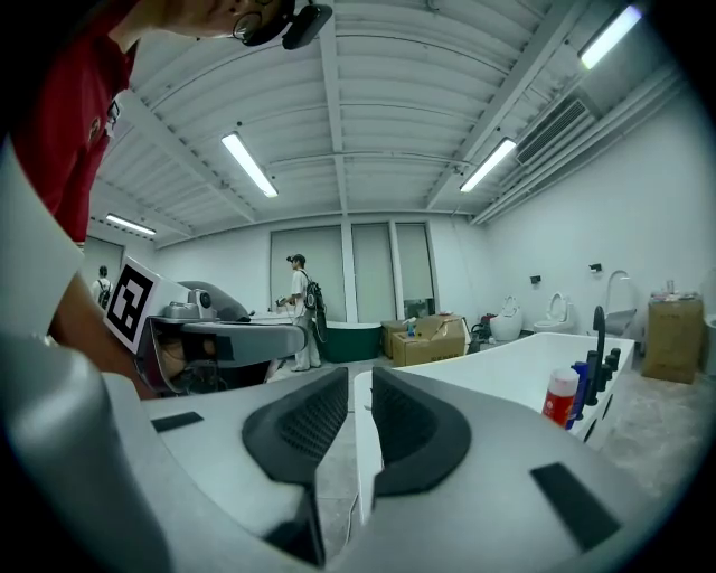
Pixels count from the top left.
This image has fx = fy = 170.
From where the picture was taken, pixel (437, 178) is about 103 inches away.
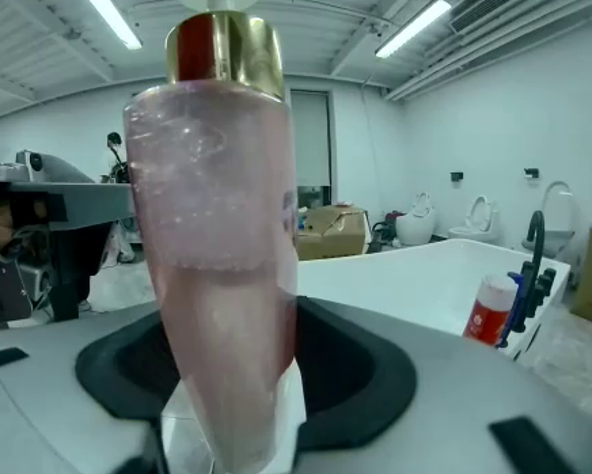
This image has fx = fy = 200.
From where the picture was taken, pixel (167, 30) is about 55 inches away.
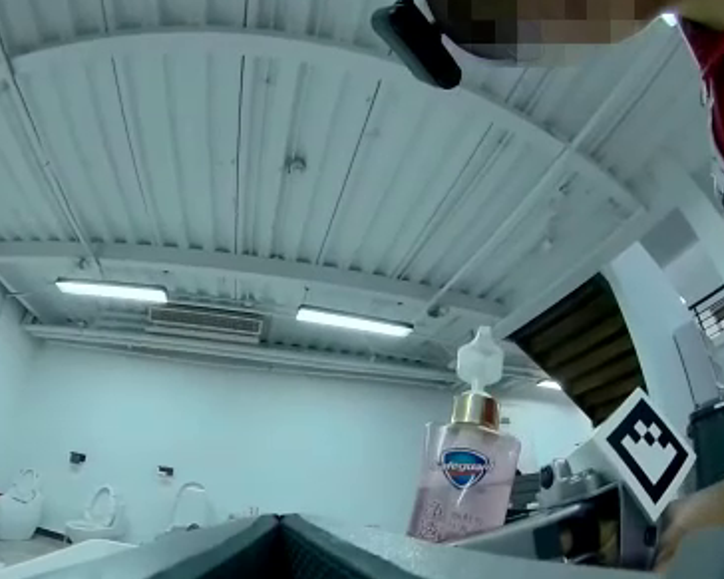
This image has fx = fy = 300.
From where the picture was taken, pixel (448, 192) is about 95 inches away.
